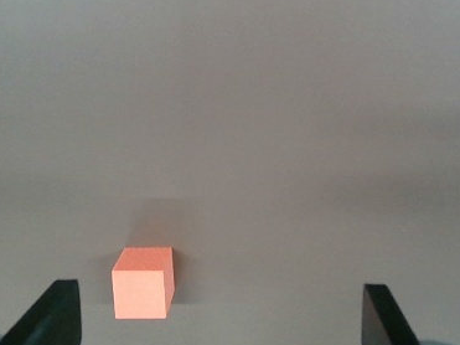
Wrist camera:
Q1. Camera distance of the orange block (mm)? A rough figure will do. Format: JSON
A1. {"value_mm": 554}

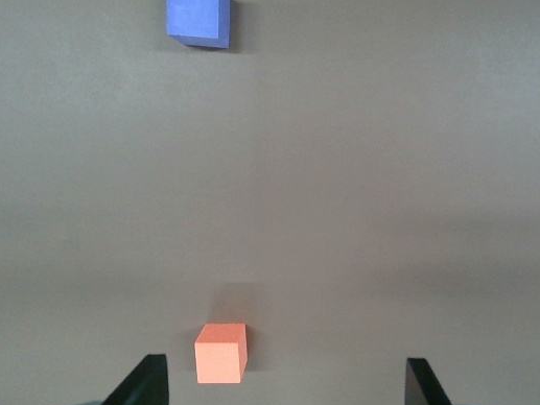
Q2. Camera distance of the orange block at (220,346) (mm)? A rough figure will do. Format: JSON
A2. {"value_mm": 556}

